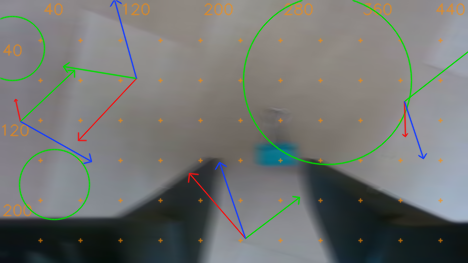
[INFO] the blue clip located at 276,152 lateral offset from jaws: 0.9 centimetres to the right
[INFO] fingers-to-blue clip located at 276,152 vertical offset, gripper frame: 0.9 centimetres up
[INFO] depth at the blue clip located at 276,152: 10.5 centimetres
